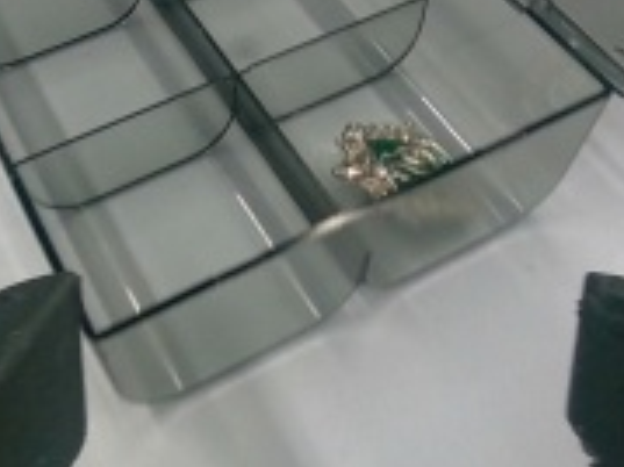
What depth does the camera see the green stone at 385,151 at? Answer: The range from the camera to the green stone at 385,151 is 21.0 centimeters.
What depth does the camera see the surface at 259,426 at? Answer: The range from the camera to the surface at 259,426 is 16.8 centimeters.
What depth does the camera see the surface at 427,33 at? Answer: The range from the camera to the surface at 427,33 is 22.5 centimeters.
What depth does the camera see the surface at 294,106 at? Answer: The range from the camera to the surface at 294,106 is 21.5 centimeters.
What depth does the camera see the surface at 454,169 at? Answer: The range from the camera to the surface at 454,169 is 15.4 centimeters.
